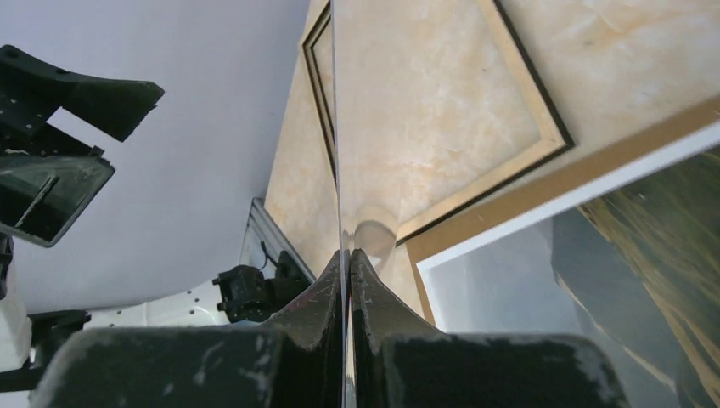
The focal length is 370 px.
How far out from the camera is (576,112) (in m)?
0.311

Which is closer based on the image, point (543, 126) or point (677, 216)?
point (677, 216)

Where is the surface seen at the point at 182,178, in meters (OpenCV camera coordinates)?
(-0.382, -0.059, 0.783)

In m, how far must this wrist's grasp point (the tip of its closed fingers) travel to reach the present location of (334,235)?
0.465

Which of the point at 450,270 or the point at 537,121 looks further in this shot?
the point at 450,270

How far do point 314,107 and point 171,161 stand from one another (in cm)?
32.9

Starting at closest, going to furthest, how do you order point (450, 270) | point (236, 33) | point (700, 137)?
point (700, 137)
point (450, 270)
point (236, 33)

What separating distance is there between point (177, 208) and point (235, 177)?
0.464 ft

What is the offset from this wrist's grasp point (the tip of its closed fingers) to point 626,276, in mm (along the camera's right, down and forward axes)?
(207, 33, 128)

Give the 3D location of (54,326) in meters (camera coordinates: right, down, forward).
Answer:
(-0.435, 0.171, 0.516)

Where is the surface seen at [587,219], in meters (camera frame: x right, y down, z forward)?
(0.187, 0.011, 0.300)

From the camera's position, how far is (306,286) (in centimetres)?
66.4

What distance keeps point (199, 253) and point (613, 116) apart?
0.861 metres

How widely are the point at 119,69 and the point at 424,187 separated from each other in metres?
0.579

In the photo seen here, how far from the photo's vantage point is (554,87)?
328 mm

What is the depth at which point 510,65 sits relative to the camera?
358 millimetres

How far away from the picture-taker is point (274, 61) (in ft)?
2.530

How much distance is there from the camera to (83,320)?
52.9 cm

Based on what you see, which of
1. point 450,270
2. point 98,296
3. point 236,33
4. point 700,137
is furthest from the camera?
point 98,296

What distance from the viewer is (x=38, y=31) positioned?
564 millimetres

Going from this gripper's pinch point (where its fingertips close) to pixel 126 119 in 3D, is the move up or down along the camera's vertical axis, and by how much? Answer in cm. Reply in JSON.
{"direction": "up", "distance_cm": 9.4}

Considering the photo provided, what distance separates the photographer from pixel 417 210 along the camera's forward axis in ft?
1.511

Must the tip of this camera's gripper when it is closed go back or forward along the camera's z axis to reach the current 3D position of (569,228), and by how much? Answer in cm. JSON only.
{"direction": "forward", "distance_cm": 16.2}

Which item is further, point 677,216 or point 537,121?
point 537,121

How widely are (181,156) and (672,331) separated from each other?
2.632 ft

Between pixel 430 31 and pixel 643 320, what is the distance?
1.215 ft

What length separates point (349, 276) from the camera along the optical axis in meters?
0.112
